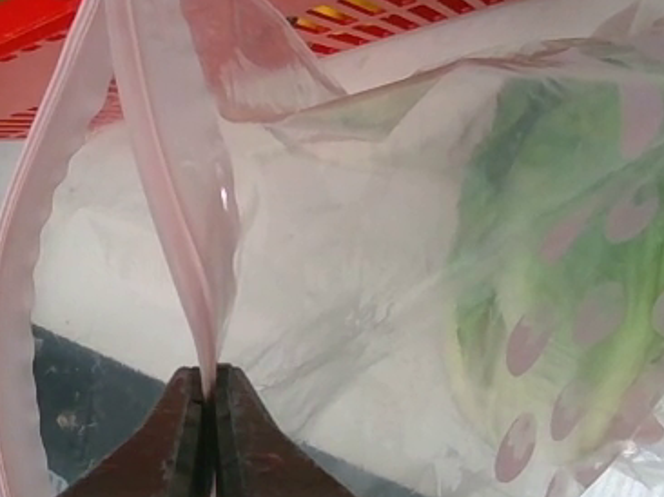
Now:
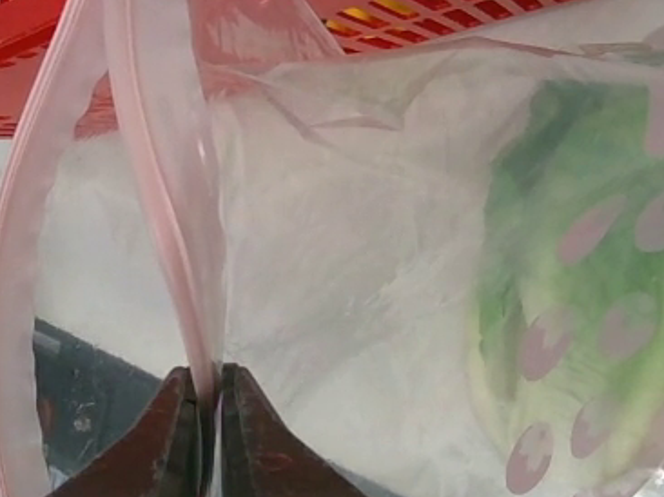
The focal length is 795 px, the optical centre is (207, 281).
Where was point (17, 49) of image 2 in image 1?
out of view
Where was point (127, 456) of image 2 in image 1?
on the gripper
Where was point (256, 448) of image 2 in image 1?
on the gripper
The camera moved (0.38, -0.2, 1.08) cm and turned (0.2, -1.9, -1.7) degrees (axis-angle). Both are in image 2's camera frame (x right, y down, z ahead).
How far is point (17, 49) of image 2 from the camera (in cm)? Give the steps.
Same point in image 1: out of view, so can't triangulate
Estimated depth ~ 29.3 cm
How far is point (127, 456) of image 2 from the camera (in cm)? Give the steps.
Same point in image 1: it moves with the camera, so can't triangulate
Estimated depth ~ 10.0 cm
